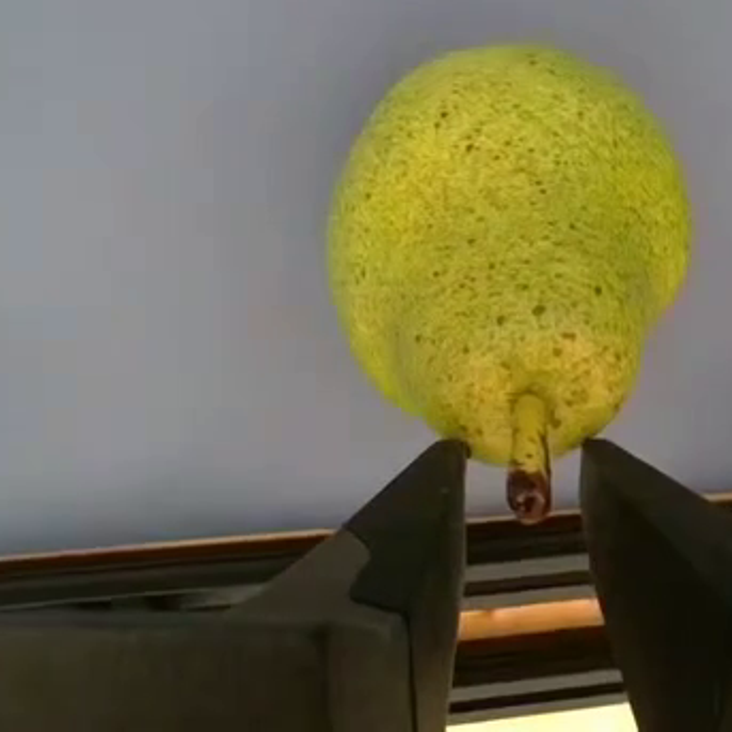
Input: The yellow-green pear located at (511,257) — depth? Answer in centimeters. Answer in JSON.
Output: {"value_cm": 11.8}
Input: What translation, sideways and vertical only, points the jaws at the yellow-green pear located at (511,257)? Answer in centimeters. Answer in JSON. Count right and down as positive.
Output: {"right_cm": -0.1, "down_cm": -3.1}
